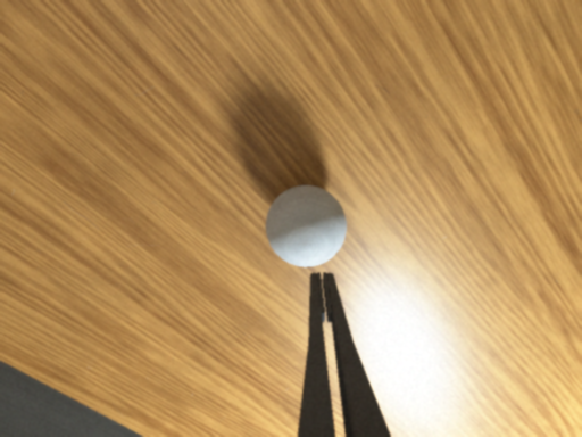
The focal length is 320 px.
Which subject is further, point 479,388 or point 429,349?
point 479,388

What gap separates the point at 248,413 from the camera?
0.38 metres

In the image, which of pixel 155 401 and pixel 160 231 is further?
pixel 155 401

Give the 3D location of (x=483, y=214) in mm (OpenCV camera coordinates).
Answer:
(151, -3, 251)

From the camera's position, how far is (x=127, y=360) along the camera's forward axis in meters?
0.34

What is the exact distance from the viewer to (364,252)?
270mm

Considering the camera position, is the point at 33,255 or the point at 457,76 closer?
the point at 457,76

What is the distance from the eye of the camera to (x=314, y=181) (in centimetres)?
24.1

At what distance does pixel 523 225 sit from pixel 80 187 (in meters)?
0.35

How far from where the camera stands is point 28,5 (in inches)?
7.57

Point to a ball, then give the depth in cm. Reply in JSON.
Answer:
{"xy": [306, 225], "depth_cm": 19.8}

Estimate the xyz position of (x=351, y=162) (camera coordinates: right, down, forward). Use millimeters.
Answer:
(44, -41, 234)

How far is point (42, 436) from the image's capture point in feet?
1.47

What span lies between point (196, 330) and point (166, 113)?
208mm

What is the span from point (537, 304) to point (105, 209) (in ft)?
1.26

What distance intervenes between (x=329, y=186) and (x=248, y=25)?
0.386 ft

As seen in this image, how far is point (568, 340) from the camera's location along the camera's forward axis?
314 millimetres

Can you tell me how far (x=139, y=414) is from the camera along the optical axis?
1.271 ft
